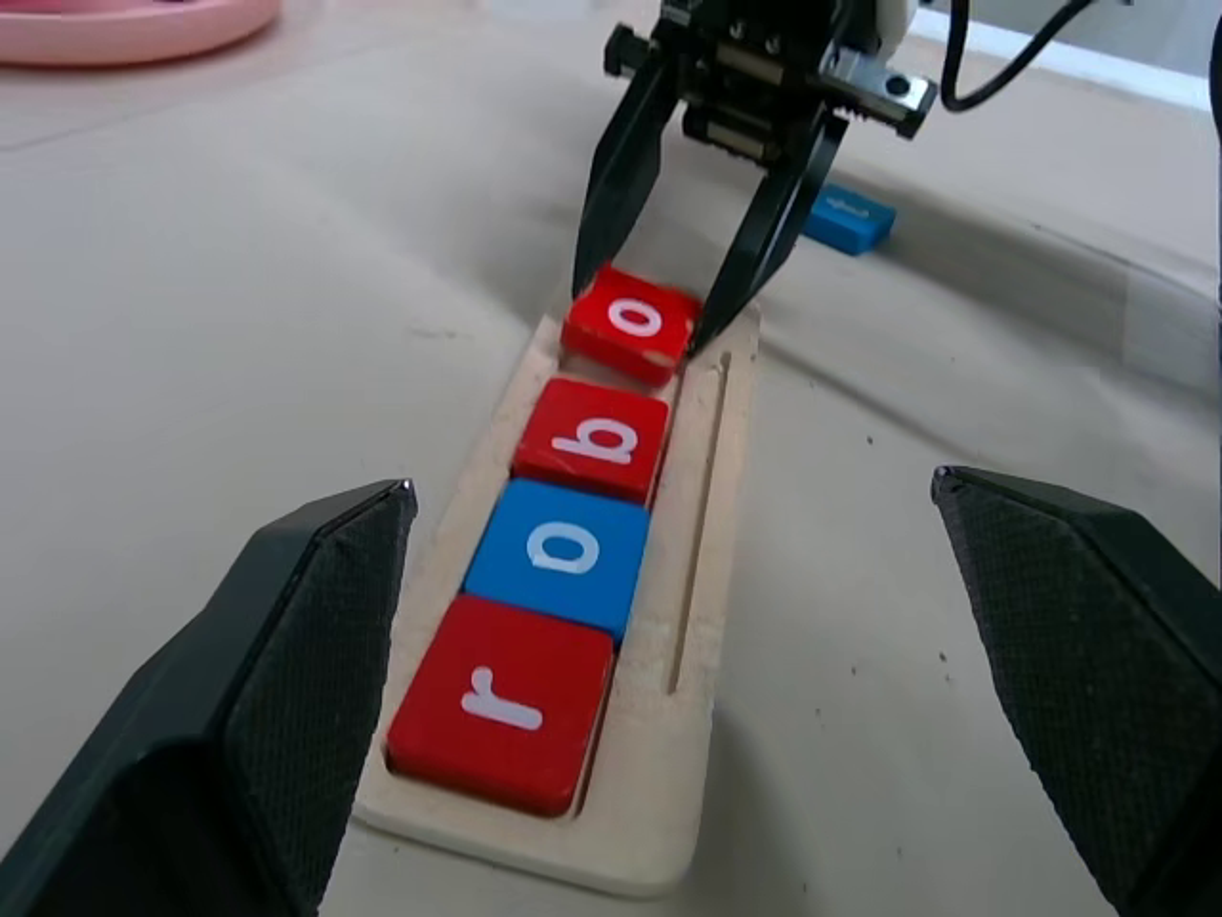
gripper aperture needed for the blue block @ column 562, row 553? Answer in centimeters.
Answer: approx. 3.2 centimeters
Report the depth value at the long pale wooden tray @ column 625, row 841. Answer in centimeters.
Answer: approx. 12.0 centimeters
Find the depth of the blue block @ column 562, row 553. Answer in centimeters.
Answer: approx. 14.9 centimeters
